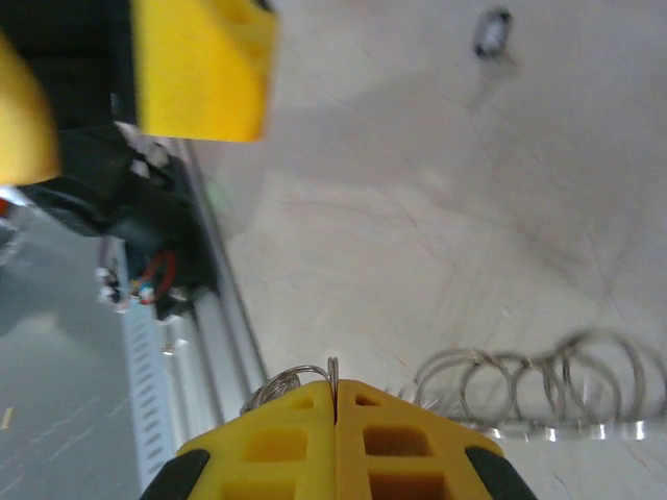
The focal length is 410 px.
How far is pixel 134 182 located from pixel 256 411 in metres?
0.329

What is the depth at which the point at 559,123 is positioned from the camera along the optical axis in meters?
0.269

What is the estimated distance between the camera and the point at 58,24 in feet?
0.389

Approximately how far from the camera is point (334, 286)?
0.303 m

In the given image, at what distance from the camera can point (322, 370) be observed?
279 millimetres

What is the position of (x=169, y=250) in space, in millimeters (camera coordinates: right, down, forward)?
(-152, -1, 390)

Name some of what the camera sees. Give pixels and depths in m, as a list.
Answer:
- keys (532, 391): 0.216 m

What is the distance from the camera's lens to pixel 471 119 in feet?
0.998

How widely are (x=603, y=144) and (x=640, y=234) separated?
2.50 inches

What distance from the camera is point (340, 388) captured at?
0.085 meters

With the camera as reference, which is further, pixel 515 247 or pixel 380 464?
pixel 515 247

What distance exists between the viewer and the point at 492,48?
1.050ft

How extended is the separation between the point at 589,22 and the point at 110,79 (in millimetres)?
318

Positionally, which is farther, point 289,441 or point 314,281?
point 314,281

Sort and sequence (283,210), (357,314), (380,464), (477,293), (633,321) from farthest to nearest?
(283,210) → (357,314) → (477,293) → (633,321) → (380,464)

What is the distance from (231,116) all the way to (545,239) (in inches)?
8.30

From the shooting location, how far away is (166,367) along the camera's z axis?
1.162ft

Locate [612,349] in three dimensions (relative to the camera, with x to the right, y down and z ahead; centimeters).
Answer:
(14.4, 5.0, 20.6)
